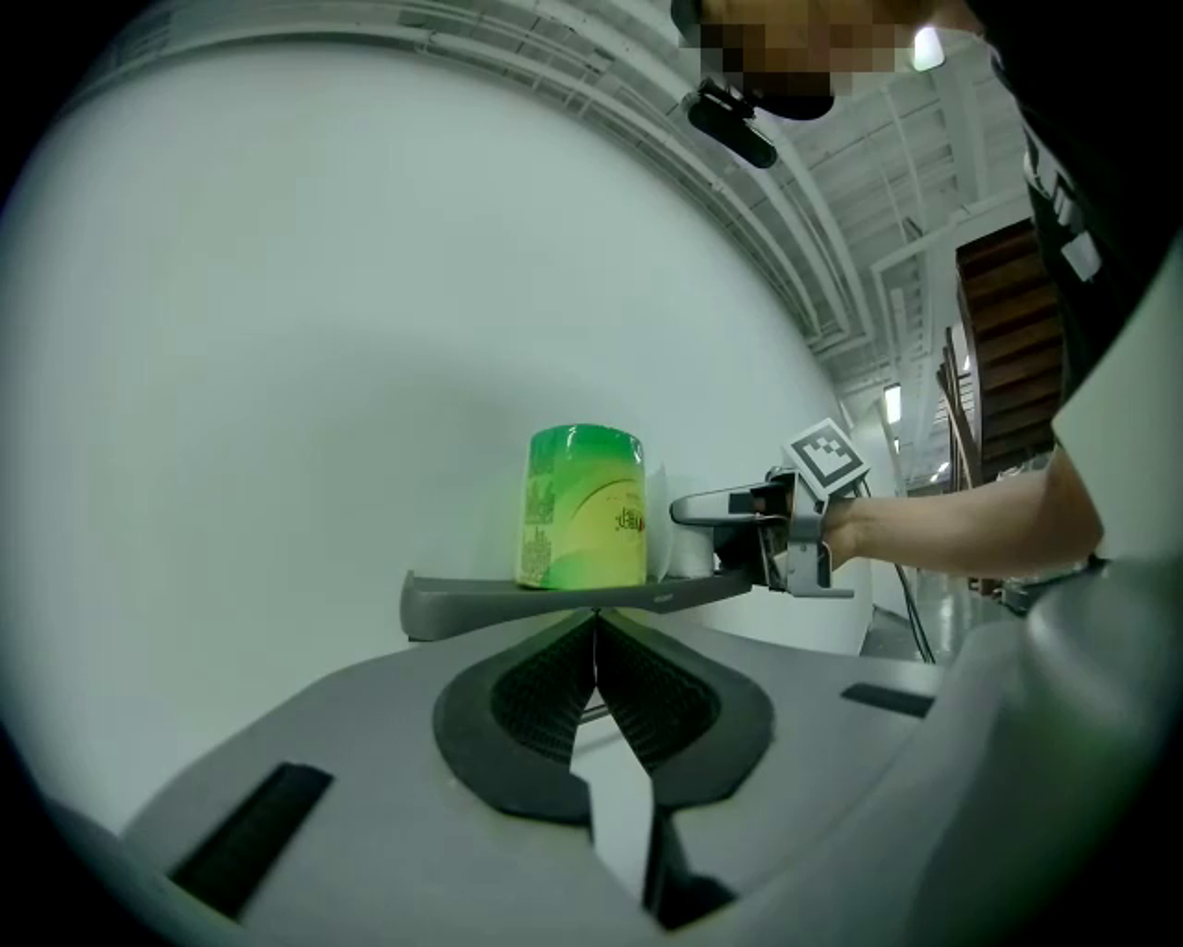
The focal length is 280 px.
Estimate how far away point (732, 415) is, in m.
0.505
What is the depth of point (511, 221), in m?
0.296
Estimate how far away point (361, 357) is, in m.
0.174
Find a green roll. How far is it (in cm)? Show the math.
Position in the image: (585, 472)
Endpoints: (524, 507), (644, 507)
Span in pixels = 644 - 524 = 120 px
Real span: about 7.8 cm
Depth = focal length * real span / span in pixels = 280 * 7.8 / 120 = 18.2 cm
